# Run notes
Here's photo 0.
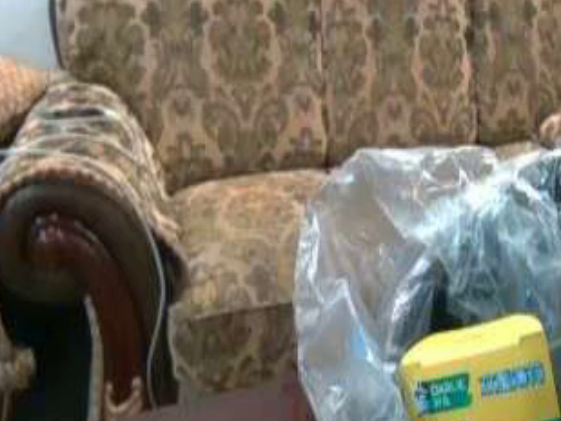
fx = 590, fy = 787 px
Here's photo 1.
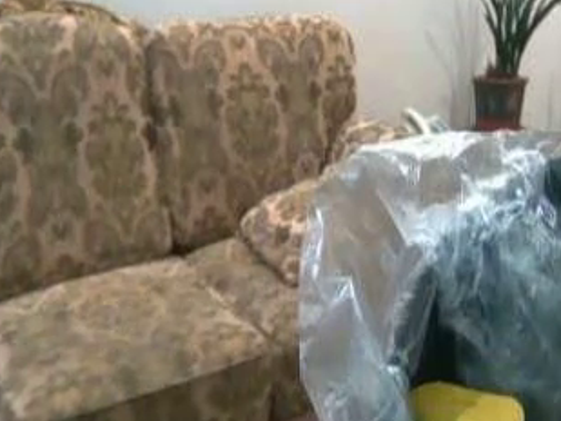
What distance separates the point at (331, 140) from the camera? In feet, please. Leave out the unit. 6.9
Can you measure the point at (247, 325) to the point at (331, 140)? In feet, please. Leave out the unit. 2.6
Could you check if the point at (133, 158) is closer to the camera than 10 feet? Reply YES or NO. YES.
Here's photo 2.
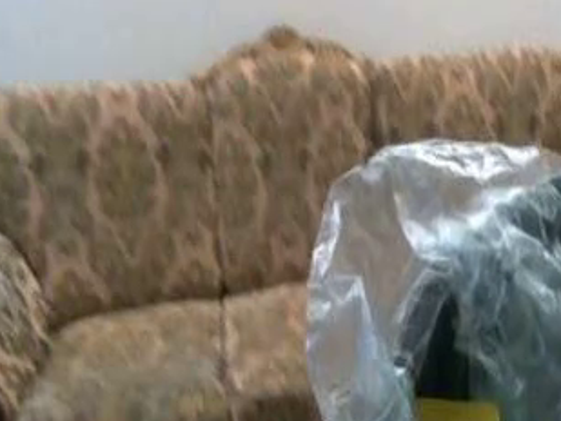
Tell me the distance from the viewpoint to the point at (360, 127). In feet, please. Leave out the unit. 6.3
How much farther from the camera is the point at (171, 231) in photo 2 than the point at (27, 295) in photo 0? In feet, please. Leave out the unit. 2.0
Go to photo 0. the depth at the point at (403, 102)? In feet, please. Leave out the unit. 6.2
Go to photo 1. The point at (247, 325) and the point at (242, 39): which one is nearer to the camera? point at (247, 325)
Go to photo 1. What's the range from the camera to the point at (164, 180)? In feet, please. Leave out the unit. 6.1
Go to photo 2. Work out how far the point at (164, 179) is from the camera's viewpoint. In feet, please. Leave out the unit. 6.1
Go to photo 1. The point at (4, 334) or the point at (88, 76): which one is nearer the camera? point at (4, 334)
